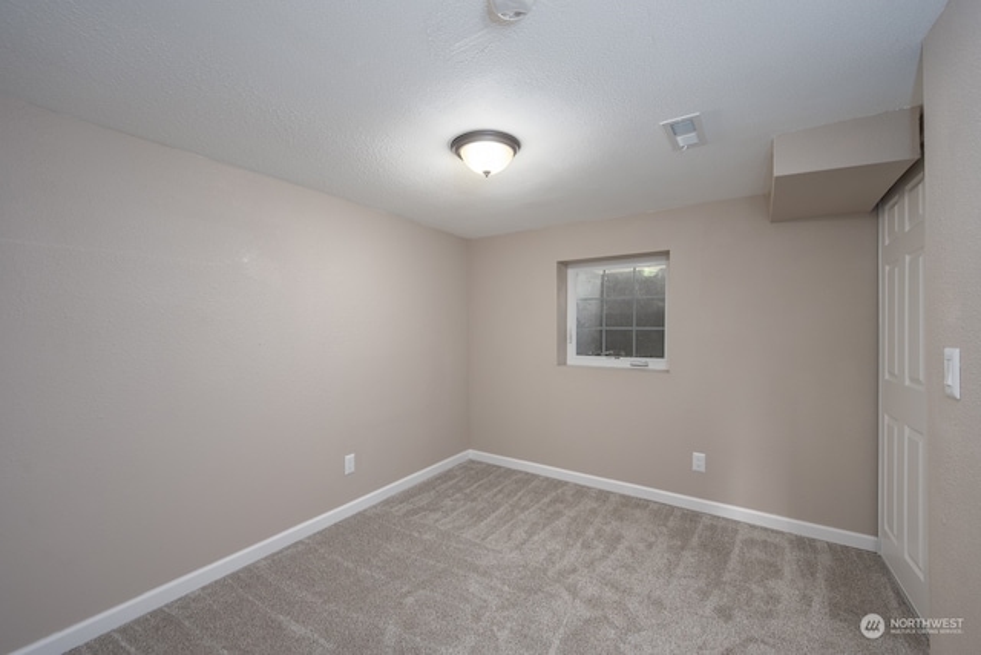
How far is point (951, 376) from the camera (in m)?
1.06
